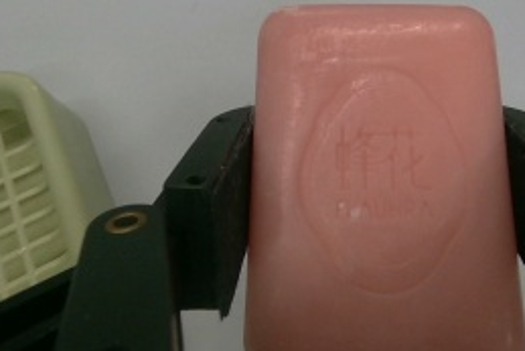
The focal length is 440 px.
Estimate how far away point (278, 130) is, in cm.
8.3
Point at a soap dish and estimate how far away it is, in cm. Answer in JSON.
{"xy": [3, 189], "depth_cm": 15.5}
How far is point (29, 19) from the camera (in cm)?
21.3
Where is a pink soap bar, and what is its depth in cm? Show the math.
Location: (384, 254)
Edges: (254, 181), (507, 181)
Size in the image = 507 − 254 = 253 px
Real size ≈ 4.8 cm
Distance = focal length × real size / size in the image = 440 × 4.8 / 253 = 8.3 cm
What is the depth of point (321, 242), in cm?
7.8
